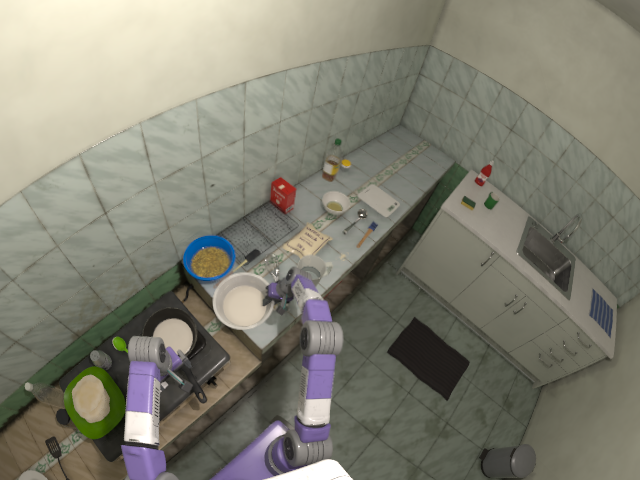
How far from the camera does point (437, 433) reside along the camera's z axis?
1.81m

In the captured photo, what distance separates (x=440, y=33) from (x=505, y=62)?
0.50 meters

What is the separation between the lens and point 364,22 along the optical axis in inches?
46.84

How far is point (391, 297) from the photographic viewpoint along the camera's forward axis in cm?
244.2

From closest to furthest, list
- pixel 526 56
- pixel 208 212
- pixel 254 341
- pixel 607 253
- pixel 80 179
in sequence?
pixel 80 179, pixel 254 341, pixel 208 212, pixel 526 56, pixel 607 253

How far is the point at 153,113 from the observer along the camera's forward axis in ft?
2.53

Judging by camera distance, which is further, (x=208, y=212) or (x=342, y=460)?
(x=342, y=460)

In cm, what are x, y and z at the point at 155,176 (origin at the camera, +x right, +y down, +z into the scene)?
(-55.3, -21.3, 92.9)

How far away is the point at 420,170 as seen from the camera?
2.06 meters

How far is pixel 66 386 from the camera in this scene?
895 mm

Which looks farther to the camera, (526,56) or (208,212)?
(526,56)

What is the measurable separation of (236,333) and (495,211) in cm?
182.4

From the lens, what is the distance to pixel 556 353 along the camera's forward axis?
1758 mm

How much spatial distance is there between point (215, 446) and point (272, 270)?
1.24m

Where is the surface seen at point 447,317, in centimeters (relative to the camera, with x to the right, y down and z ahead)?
(107.4, 65.3, 241.0)

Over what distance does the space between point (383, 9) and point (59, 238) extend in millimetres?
1658

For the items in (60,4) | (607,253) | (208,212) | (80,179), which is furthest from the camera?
(607,253)

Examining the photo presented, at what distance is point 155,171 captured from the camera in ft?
3.00

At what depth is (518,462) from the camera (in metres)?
1.37

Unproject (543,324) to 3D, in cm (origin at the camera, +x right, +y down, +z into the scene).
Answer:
(158.4, 59.9, 174.8)

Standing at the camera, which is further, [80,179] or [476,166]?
[476,166]

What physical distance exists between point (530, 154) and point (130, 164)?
7.563ft

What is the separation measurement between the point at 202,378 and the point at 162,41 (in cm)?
116.4
